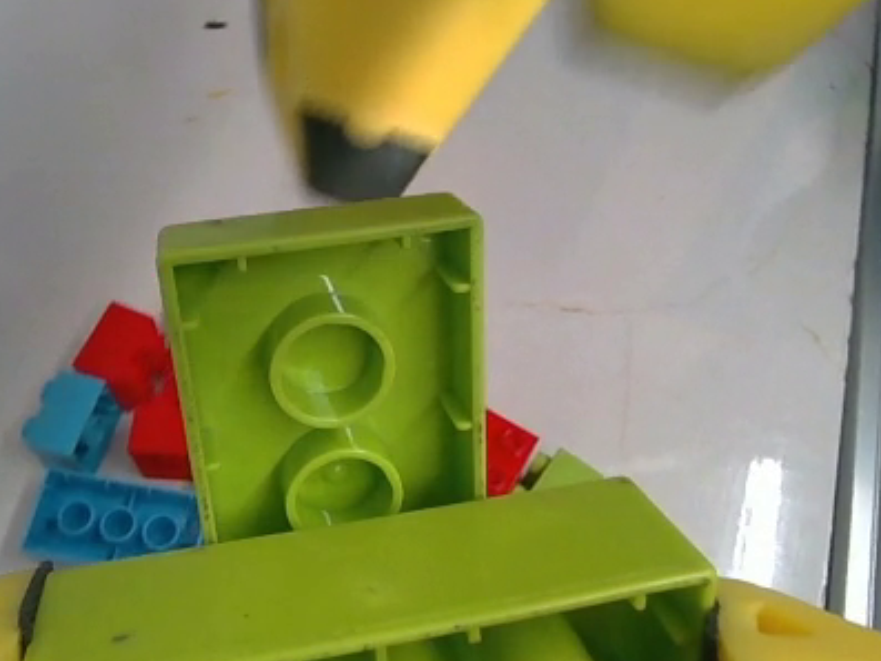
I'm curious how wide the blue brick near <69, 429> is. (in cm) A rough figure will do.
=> 3 centimeters
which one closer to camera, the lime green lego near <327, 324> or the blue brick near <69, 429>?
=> The lime green lego
